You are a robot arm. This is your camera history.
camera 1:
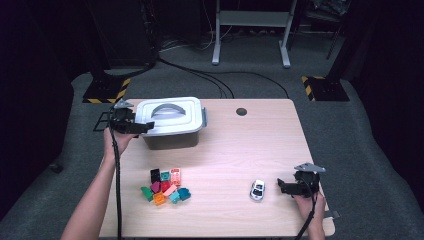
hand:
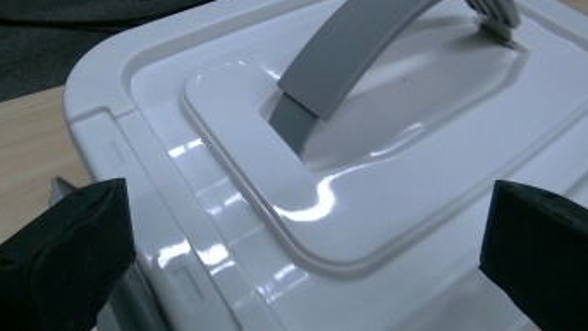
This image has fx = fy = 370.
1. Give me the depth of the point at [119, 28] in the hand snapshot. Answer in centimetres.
134.6 centimetres.
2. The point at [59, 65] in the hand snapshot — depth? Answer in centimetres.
119.9 centimetres.
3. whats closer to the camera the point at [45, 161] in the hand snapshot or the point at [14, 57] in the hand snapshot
The point at [45, 161] in the hand snapshot.
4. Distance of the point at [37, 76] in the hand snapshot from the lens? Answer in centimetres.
115.9 centimetres.
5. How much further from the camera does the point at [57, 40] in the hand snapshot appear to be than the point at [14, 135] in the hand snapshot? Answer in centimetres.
99.7 centimetres.
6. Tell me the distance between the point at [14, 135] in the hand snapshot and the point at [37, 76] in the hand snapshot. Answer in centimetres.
110.9 centimetres.
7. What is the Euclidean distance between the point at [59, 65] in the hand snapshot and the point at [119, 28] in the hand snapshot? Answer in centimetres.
26.6 centimetres.
